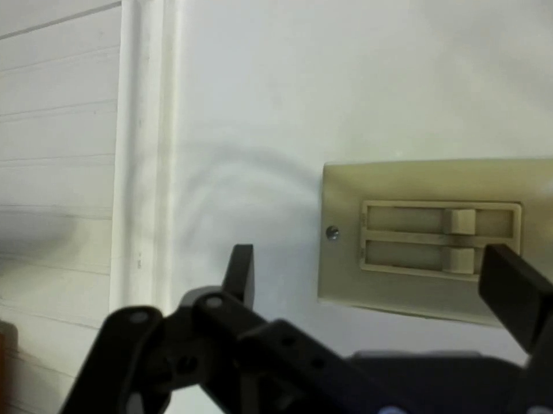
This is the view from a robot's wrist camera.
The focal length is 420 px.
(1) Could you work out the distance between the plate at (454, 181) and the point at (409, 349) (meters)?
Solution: 0.102
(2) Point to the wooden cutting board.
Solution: not in view
